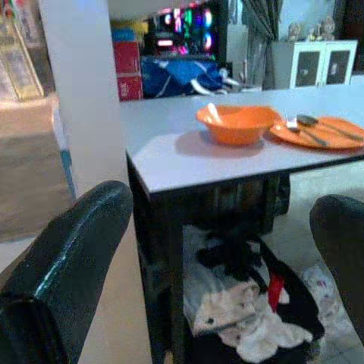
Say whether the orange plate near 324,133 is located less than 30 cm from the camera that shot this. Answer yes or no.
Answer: No
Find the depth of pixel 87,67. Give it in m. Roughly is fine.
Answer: 0.46 m
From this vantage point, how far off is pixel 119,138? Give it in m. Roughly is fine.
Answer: 0.53 m
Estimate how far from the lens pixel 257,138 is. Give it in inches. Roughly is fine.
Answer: 24 in
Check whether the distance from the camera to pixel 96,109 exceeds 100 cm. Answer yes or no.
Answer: No
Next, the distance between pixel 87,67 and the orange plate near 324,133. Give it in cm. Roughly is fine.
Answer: 50 cm
